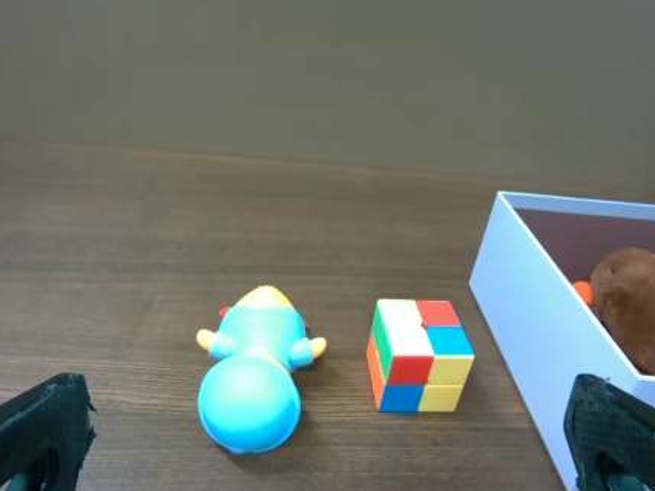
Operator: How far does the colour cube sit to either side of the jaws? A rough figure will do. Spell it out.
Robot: Right: two inches.
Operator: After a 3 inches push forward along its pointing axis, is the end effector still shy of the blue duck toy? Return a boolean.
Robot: True
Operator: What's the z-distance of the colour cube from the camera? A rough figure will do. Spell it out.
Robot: Eleven inches.
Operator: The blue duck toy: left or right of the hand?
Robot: Left.
